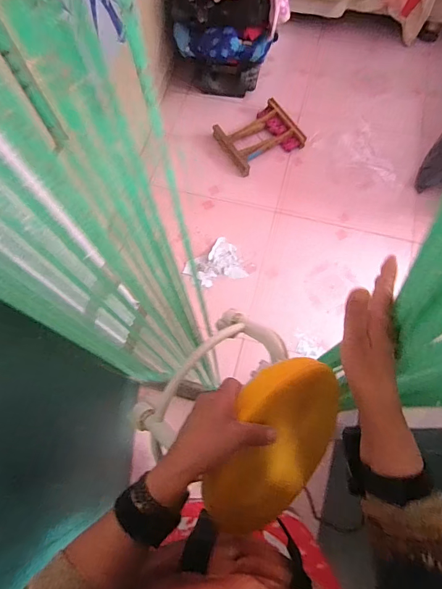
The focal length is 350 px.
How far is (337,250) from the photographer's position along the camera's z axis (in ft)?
4.855

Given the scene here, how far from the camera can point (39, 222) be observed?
0.998ft

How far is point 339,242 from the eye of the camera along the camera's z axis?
1497 mm

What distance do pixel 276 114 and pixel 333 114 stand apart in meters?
0.267

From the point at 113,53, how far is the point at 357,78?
3.759 feet

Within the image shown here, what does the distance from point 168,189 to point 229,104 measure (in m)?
0.573

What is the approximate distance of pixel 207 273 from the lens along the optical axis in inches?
57.24

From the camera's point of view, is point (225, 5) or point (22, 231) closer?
point (22, 231)

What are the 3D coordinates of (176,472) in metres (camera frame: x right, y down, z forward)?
(-0.044, 0.179, 0.353)

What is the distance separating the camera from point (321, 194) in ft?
5.092

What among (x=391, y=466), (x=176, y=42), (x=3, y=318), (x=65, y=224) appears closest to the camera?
(x=65, y=224)

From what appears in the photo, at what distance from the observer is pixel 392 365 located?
362mm

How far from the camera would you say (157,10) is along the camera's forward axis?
4.928 ft

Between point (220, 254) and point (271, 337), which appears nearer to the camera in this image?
point (271, 337)

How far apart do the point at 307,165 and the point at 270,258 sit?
499mm

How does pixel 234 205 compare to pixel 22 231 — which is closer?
pixel 22 231

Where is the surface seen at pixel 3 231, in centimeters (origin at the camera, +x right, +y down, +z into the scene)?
(-20.3, -5.9, 32.9)

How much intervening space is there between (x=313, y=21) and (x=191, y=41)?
0.740 m

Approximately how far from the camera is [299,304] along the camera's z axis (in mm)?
1387

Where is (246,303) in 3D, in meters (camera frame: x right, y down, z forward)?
(0.104, 0.036, 1.424)

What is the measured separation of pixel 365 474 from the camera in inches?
14.28

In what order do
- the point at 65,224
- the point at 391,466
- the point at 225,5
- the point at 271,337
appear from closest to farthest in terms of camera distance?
the point at 65,224, the point at 391,466, the point at 271,337, the point at 225,5

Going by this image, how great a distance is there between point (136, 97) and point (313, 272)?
0.996 meters
